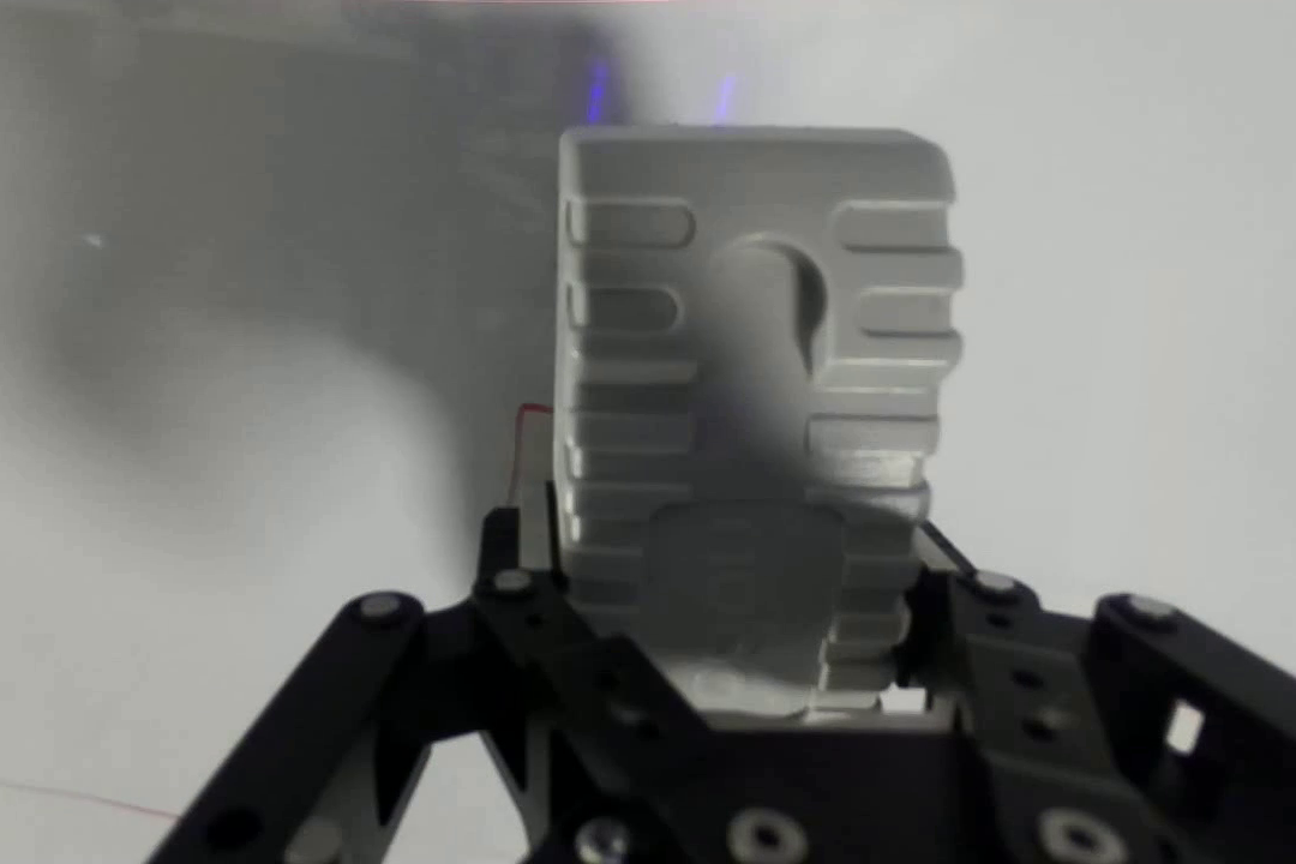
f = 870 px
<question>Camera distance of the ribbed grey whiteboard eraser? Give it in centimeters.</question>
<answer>11.9 centimeters</answer>
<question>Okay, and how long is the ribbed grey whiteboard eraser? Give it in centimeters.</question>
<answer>8.8 centimeters</answer>
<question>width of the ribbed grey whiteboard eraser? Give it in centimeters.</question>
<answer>5.5 centimeters</answer>
